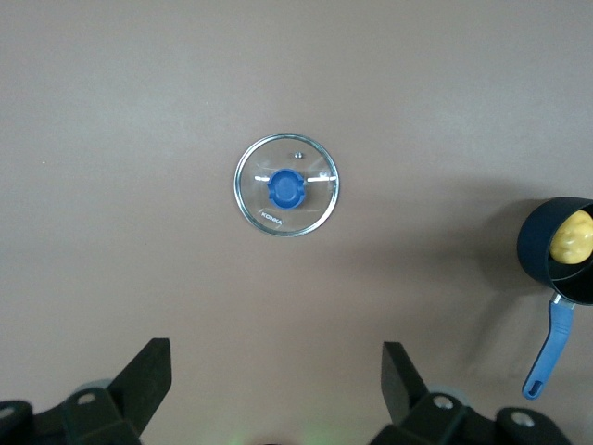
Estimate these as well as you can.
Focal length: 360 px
[request] Cutting the photo along a vertical line between the potato and the lid, which half, left or right, would the potato end up in?
A. left B. right
[reply] B. right
[request] Suppose a calibration error shifted a marker from the lid to the potato. In which direction is the shift, right or left?
A. right B. left
[reply] A. right
